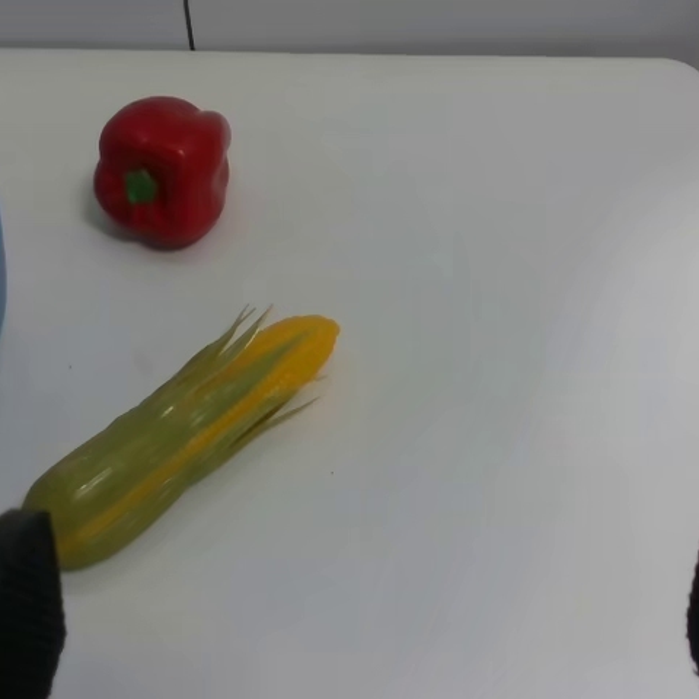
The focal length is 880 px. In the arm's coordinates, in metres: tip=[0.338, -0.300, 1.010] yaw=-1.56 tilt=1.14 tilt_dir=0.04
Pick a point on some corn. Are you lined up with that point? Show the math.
Corn: at (121, 479)
Going straight down, the gripper lands: below the image
Error right in the image ≈ -0.113 m
Error up in the image ≈ 0.171 m
Image right, in the arm's axes = (cos(yaw), sin(yaw)) = (cos(-1.56), sin(-1.56)) = (0.011, -1.000)
Image up, in the arm's axes = (-sin(yaw), cos(yaw)) = (1.000, 0.011)
Move = error right · image right + error up · image up = -0.113 · (0.011, -1.000) + 0.171 · (1.000, 0.011) = (0.170, 0.115) m
Goal = tip + move = (0.338, -0.300) + (0.170, 0.115) = (0.508, -0.185) m
Distance to move = √(0.170² + 0.115²) = 0.205 m
Lined up (within 0.02 m)? 0.205 ≥ 0.02, so no
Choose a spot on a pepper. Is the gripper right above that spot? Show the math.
Pepper: at (163, 171)
Going straight down, the gripper lands: below the image
Error right in the image ≈ -0.112 m
Error up in the image ≈ 0.356 m
Image right, in the arm's axes = (cos(yaw), sin(yaw)) = (cos(-1.56), sin(-1.56)) = (0.011, -1.000)
Image up, in the arm's axes = (-sin(yaw), cos(yaw)) = (1.000, 0.011)
Move = error right · image right + error up · image up = -0.112 · (0.011, -1.000) + 0.356 · (1.000, 0.011) = (0.355, 0.116) m
Goal = tip + move = (0.338, -0.300) + (0.355, 0.116) = (0.693, -0.184) m
Distance to move = √(0.355² + 0.116²) = 0.373 m
Lined up (within 0.02 m)? 0.373 ≥ 0.02, so no
